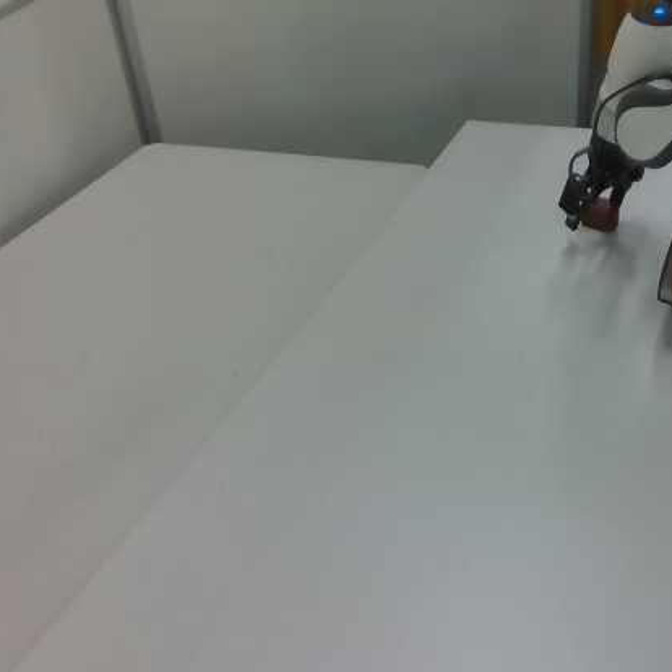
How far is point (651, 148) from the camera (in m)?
1.220
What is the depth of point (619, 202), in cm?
154.1
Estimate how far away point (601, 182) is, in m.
1.452
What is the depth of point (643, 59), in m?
1.265
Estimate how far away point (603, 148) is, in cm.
139.9
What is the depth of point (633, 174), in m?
1.516
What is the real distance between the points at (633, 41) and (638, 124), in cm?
12.6
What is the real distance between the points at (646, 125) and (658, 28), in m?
0.135
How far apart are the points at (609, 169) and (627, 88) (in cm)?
13.9
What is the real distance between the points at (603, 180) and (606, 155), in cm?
5.6
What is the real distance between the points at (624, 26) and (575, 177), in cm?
22.8
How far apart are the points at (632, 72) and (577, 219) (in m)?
0.265
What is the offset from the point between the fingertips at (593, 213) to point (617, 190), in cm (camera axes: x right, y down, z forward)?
3.7, -3.5, -0.2
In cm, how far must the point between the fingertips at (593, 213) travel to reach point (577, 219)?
5.3
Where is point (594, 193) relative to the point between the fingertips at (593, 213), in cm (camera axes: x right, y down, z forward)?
-1.2, -1.5, -7.7
